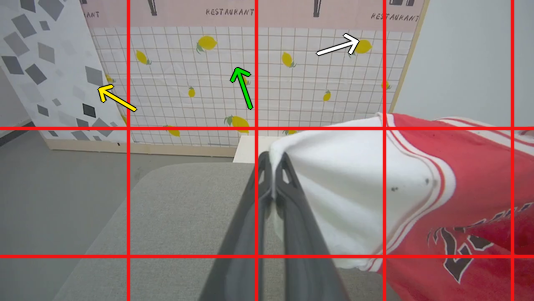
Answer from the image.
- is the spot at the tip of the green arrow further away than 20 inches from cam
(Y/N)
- Y
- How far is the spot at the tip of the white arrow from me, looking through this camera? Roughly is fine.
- 30 inches
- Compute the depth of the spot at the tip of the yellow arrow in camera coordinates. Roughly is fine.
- 35 inches
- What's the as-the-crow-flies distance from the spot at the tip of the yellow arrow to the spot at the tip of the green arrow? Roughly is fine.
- 25 inches
